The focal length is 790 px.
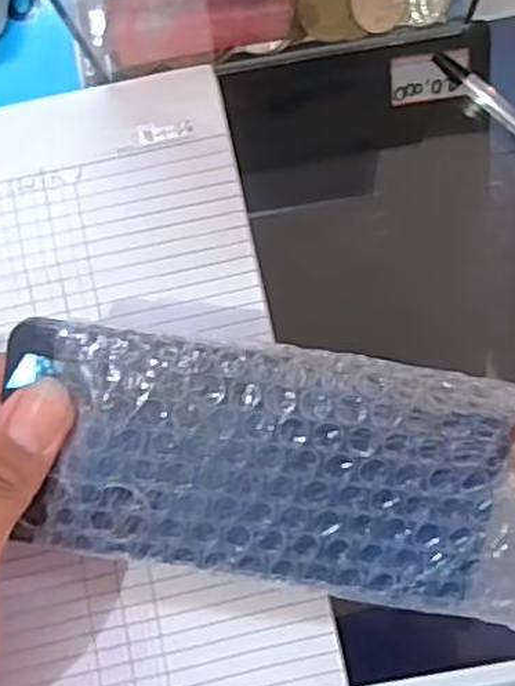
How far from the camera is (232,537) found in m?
0.27

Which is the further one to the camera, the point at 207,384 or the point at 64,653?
the point at 64,653

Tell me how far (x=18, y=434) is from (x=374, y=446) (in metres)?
0.11

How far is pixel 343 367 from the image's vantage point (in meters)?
0.25

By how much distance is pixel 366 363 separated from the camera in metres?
0.25

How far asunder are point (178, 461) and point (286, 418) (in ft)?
0.12

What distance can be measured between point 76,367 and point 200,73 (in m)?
0.13

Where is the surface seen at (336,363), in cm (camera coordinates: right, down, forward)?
(2.5, 0.6, 25.2)

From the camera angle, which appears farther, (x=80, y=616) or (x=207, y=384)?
(x=80, y=616)

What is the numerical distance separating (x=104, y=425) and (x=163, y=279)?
7.8cm

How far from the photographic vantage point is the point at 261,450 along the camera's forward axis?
25.5 cm

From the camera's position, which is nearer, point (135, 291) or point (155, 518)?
point (155, 518)

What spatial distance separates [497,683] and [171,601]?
12.6cm

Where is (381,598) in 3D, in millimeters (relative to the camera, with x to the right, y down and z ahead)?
(42, 85, 272)

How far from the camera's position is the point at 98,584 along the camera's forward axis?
0.997 feet

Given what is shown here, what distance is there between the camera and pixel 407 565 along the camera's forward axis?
26.7 cm

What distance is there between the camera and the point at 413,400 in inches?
9.93

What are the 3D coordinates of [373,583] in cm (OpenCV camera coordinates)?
(3.9, 8.0, 27.0)

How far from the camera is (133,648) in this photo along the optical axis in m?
0.30

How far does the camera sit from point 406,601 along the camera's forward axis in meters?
0.27
